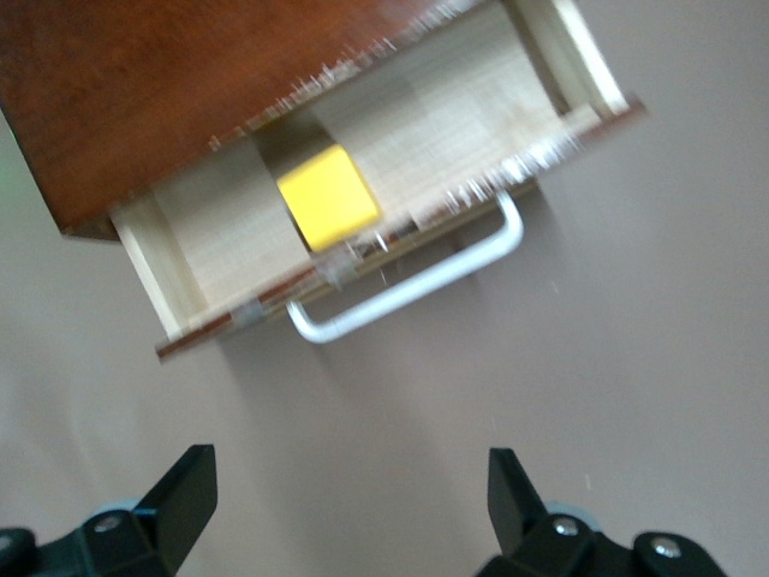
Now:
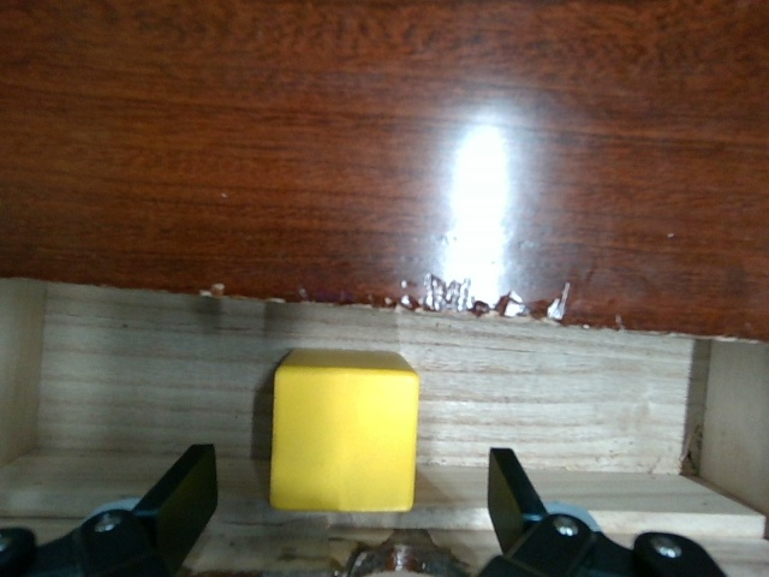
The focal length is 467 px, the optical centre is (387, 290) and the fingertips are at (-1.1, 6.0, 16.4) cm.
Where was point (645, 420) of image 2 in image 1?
[524, 116]
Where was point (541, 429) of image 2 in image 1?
[462, 161]
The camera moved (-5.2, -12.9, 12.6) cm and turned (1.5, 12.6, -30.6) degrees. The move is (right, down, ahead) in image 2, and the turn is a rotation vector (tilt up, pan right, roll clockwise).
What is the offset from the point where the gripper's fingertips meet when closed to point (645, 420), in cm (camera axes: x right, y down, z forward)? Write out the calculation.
Same point in image 1: (524, 116)
Lens distortion: small
With the camera's turn undone = (524, 116) rotated by (-1.5, -12.6, 30.6) degrees = (483, 200)
Parallax in y = 200 − 420 = -220 px
Pixels from centre = 200 − 290 = -90 px
Depth = (focal length × move down − pixels from centre × move ahead) ÷ parallax = (467 × (-12.9) − (-90) × 12.6) ÷ (-220) = (-6024.3 − (-1134)) ÷ (-220) = -4890.3 ÷ (-220) = 22.2 cm
Right of the camera = (x − centre x) × depth ÷ focal length = (645 − 387) × 22.2 ÷ 467 = 12.3 cm
Down from the camera = (y − centre y) × depth ÷ focal length = (420 − 290) × 22.2 ÷ 467 = 6.2 cm
Offset = (right, down, depth) − fingertips = (12.3, 6.2, 22.2) − (-1.1, 6.0, 16.4) = (13.4, 0.2, 5.8) cm
Would the fingertips close on that exact spot? no
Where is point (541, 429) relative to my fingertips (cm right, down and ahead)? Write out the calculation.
Same point in image 1: (462, 161)
Lens distortion: small
With the camera's turn undone = (462, 161) rotated by (-1.5, -12.6, 30.6) degrees = (414, 205)
Parallax in y = 205 − 429 = -224 px
Pixels from centre = 205 − 290 = -85 px
Depth = (focal length × move down − pixels from centre × move ahead) ÷ parallax = (467 × (-12.9) − (-85) × 12.6) ÷ (-224) = (-6024.3 − (-1071)) ÷ (-224) = -4953.3 ÷ (-224) = 22.1 cm
Right of the camera = (x − centre x) × depth ÷ focal length = (541 − 387) × 22.1 ÷ 467 = 7.3 cm
Down from the camera = (y − centre y) × depth ÷ focal length = (429 − 290) × 22.1 ÷ 467 = 6.6 cm
Offset = (right, down, depth) − fingertips = (7.3, 6.6, 22.1) − (-1.1, 6.0, 16.4) = (8.4, 0.6, 5.7) cm
Would the fingertips close on that exact spot? no
